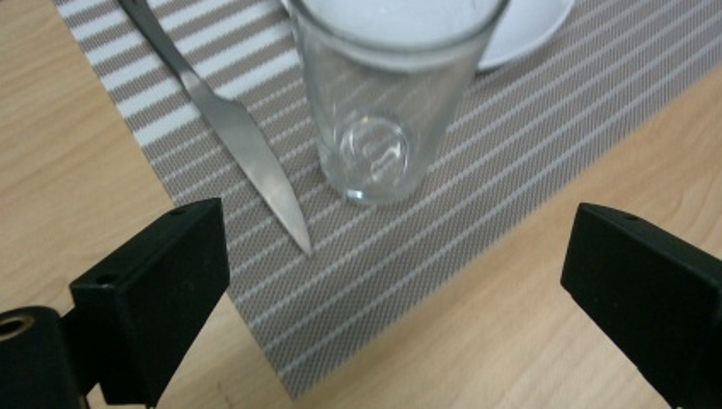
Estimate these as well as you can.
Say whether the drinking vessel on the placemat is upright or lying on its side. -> It is standing upright.
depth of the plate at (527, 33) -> roughly 21.7cm
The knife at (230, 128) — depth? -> roughly 20.2cm
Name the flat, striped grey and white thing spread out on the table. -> A placemat
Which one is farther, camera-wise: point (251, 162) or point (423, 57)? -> point (251, 162)
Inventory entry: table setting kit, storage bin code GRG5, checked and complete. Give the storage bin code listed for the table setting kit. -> The storage bin code is GRG5.
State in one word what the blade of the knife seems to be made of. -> Metal
